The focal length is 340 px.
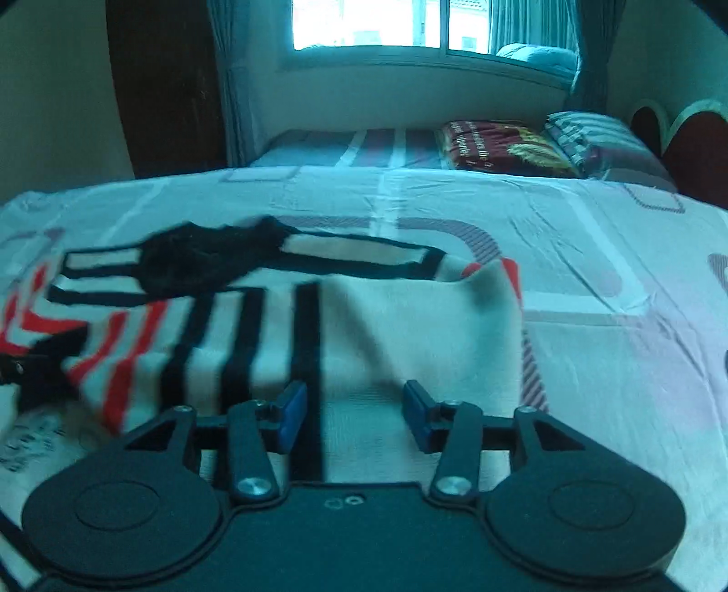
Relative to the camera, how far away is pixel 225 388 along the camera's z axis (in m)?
0.164

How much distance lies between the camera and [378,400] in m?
0.160

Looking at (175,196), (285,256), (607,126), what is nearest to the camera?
(285,256)

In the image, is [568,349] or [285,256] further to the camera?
[285,256]

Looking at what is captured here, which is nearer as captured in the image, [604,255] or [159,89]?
[604,255]

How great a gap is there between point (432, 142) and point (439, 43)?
602mm

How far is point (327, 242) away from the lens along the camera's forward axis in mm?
253

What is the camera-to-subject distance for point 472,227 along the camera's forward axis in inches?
11.15

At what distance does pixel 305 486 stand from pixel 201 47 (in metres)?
2.132

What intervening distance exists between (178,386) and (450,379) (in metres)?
0.143

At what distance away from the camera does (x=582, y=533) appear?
3.8cm

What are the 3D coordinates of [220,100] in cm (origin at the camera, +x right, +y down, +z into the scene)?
(-74.2, -113.3, 146.0)

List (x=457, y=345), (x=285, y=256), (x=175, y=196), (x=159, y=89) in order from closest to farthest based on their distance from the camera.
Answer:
(x=457, y=345) < (x=285, y=256) < (x=175, y=196) < (x=159, y=89)

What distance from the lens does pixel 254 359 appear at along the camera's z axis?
0.178 metres

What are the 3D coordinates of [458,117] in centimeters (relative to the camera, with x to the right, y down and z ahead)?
(51.5, -99.3, 148.7)

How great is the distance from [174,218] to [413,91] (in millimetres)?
1575

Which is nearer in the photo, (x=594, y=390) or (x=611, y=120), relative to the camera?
(x=594, y=390)

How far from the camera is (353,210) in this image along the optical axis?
312 millimetres

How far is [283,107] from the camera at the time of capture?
60.69 inches

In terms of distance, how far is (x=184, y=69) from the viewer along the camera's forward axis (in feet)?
4.580

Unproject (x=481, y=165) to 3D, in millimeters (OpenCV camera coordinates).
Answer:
(408, -481, 1002)

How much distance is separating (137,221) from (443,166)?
3.665 ft

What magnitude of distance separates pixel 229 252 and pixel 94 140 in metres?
2.275
